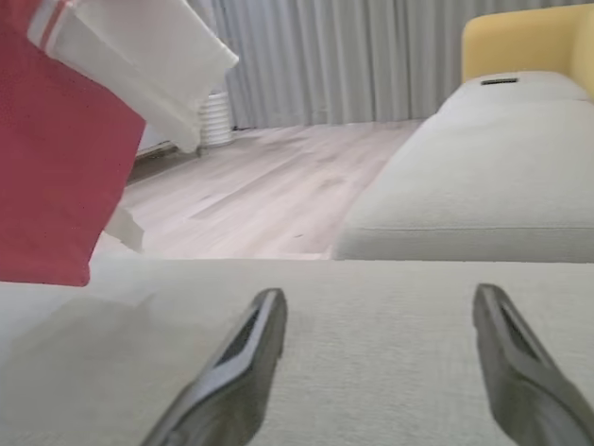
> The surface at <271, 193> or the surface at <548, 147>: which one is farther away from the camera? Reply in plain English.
The surface at <271, 193> is the more distant one.
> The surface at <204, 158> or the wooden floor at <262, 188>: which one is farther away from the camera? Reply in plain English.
The surface at <204, 158> is the more distant one.
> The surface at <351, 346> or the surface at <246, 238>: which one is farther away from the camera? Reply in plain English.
The surface at <246, 238> is the more distant one.
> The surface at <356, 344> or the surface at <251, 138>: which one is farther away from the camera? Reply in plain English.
The surface at <251, 138> is the more distant one.
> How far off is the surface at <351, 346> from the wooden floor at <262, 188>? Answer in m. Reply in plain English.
That's roughly 2.08 metres.
